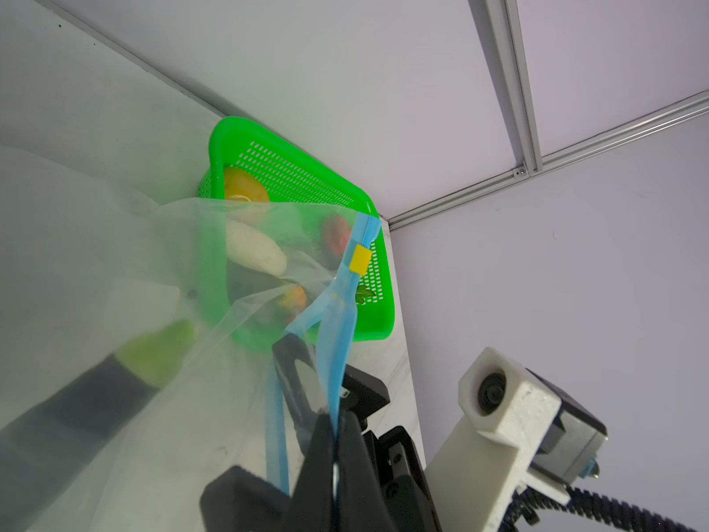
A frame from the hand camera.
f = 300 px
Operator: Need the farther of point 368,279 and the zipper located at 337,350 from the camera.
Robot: point 368,279
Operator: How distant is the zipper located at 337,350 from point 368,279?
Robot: 49.7 centimeters
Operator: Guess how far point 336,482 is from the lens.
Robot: 7.1 centimeters
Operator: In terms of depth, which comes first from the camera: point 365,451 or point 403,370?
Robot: point 365,451
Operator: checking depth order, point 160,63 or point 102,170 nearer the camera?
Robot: point 102,170
